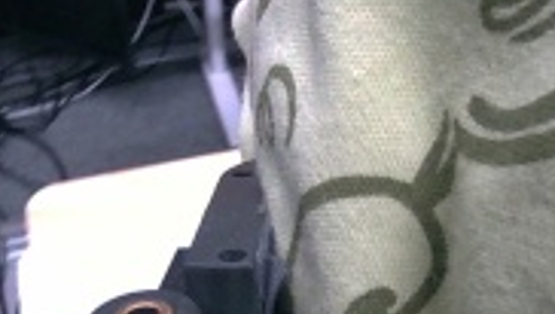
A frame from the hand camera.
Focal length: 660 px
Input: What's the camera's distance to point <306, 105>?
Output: Looks like 74 millimeters.
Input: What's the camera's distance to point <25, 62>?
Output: About 2042 millimeters.
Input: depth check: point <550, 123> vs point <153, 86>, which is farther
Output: Point <153, 86> is more distant.
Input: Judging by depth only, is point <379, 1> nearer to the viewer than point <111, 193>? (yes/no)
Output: Yes
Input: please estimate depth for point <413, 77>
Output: Its depth is about 68 millimeters.
